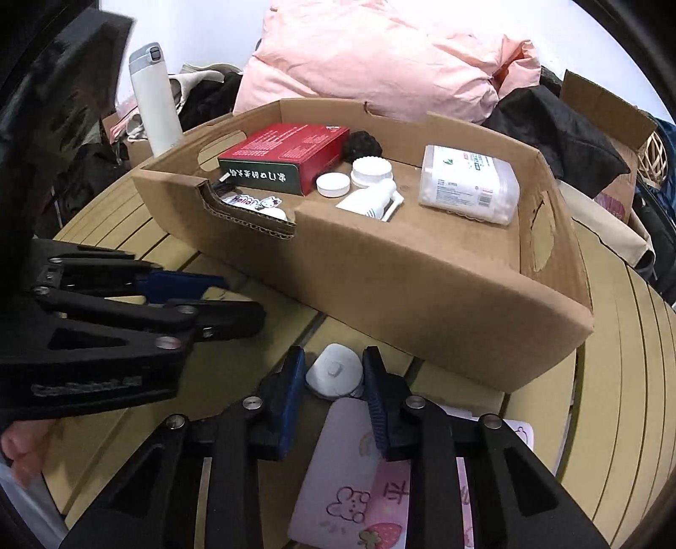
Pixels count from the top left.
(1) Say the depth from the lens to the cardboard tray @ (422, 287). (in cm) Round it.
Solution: About 9 cm.
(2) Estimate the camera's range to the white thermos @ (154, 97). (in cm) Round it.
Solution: About 25 cm.
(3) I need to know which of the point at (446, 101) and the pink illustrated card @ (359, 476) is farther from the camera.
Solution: The point at (446, 101).
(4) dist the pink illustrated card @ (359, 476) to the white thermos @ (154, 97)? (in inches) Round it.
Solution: About 20 in.
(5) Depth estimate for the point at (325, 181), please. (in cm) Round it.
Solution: About 22 cm.
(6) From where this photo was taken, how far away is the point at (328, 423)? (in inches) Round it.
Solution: About 4 in.
